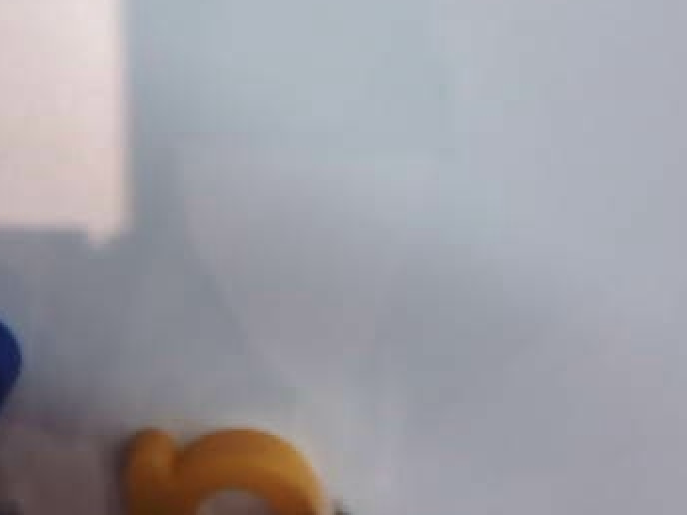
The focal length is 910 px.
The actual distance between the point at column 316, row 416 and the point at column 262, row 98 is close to 0.039 metres.
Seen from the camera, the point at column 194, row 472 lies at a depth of 0.107 metres.
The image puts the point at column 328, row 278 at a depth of 0.102 metres.
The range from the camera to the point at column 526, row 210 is 0.099 metres.
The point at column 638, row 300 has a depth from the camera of 0.104 metres.
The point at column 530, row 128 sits 0.096 metres from the camera.
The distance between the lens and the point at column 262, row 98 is 0.094 metres.
